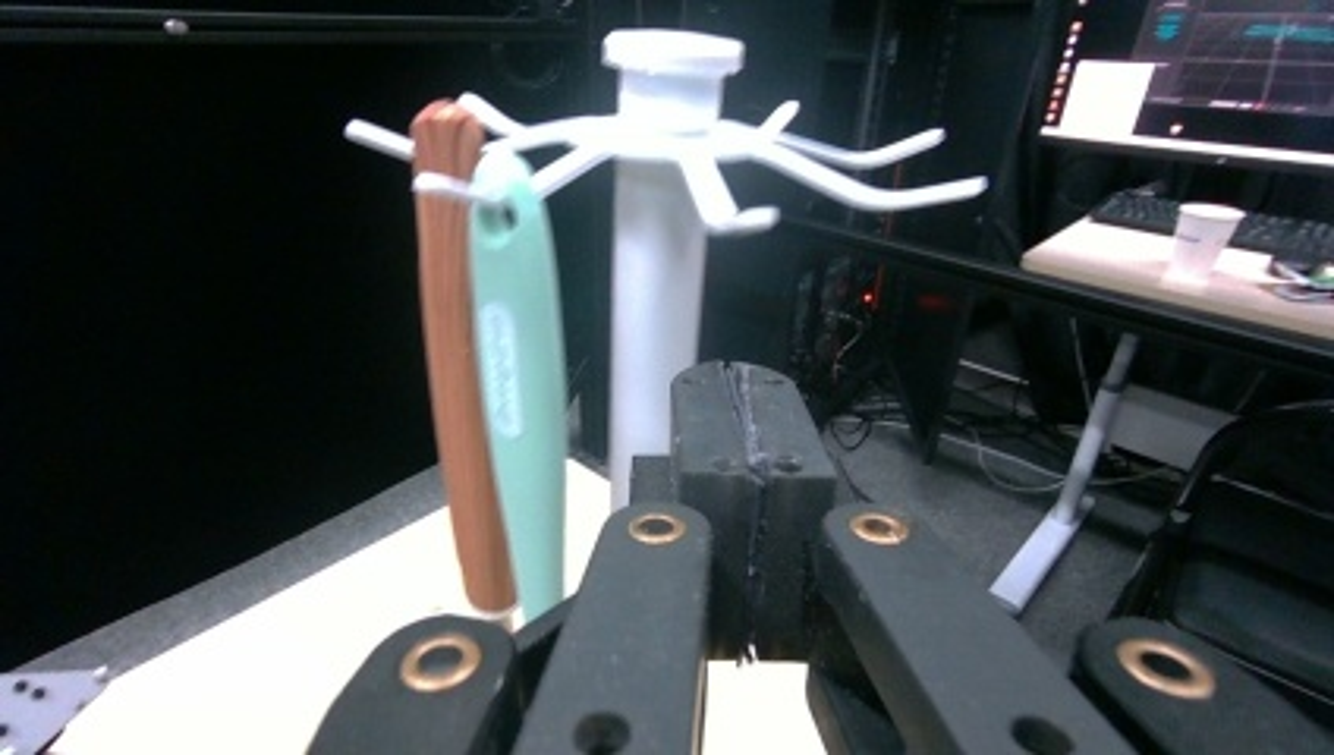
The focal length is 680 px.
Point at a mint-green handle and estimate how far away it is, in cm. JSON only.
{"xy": [517, 284], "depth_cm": 10.7}
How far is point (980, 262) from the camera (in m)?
1.017
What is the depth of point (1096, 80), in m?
1.290
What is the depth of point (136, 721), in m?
0.471
